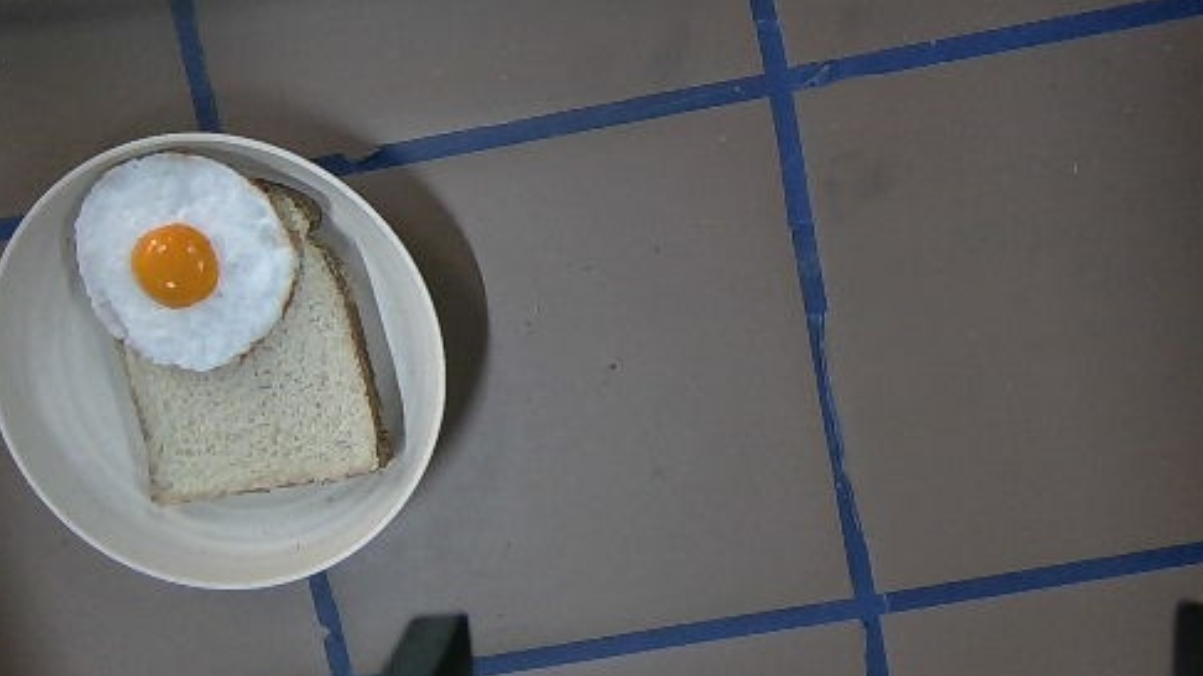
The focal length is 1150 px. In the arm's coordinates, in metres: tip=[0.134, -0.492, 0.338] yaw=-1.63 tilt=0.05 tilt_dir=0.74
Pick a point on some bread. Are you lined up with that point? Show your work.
Bread: at (288, 414)
Going straight down, the gripper lands at: (787, 289)
Gap right in the image: about -0.217 m
Gap up in the image: about -0.048 m
Image right, in the arm's axes = (cos(yaw), sin(yaw)) = (cos(-1.63), sin(-1.63)) = (-0.059, -0.998)
Image up, in the arm's axes = (-sin(yaw), cos(yaw)) = (0.998, -0.059)
Move = gap right * image right + gap up * image up = -0.217 * (-0.059, -0.998) + (-0.048) * (0.998, -0.059) = (-0.035, 0.219) m
Target = tip + move = (0.134, -0.492) + (-0.035, 0.219) = (0.099, -0.273) m
Distance to move = sqrt((-0.035)^2 + 0.219^2) = 0.222 m
Lined up (within 0.02 m)? 0.222 >= 0.02, so no
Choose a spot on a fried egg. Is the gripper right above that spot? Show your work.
Fried egg: at (184, 243)
Going straight down, the gripper lands at: (787, 289)
Gap right in the image: about -0.248 m
Gap up in the image: about 0.028 m
Image right, in the arm's axes = (cos(yaw), sin(yaw)) = (cos(-1.63), sin(-1.63)) = (-0.059, -0.998)
Image up, in the arm's axes = (-sin(yaw), cos(yaw)) = (0.998, -0.059)
Move = gap right * image right + gap up * image up = -0.248 * (-0.059, -0.998) + 0.028 * (0.998, -0.059) = (0.043, 0.246) m
Target = tip + move = (0.134, -0.492) + (0.043, 0.246) = (0.177, -0.246) m
Distance to move = sqrt(0.043^2 + 0.246^2) = 0.250 m
Lined up (within 0.02 m)? 0.250 >= 0.02, so no
